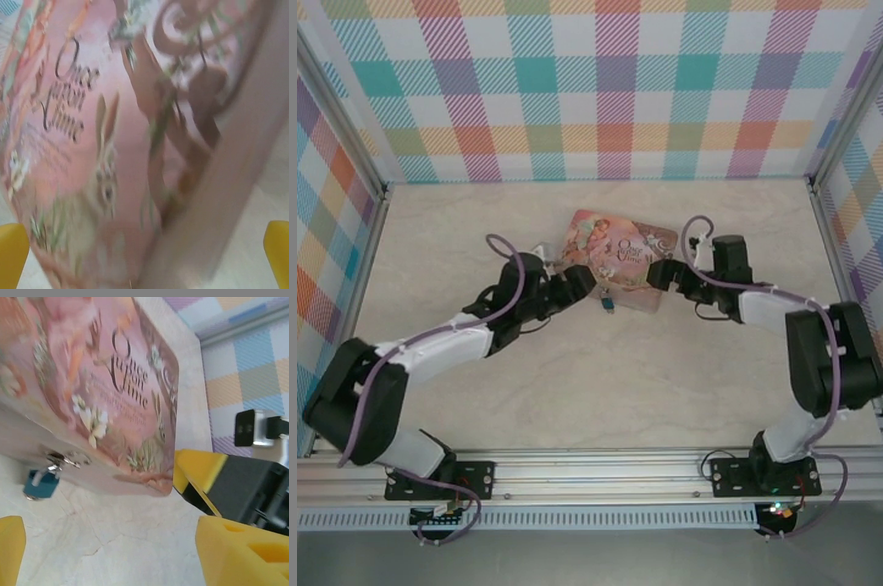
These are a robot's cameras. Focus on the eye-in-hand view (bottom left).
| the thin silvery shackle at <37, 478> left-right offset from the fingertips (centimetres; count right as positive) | -6 |
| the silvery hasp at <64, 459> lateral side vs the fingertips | left |
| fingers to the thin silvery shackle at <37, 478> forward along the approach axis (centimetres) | 9 |
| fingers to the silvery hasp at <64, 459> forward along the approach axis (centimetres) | 9 |
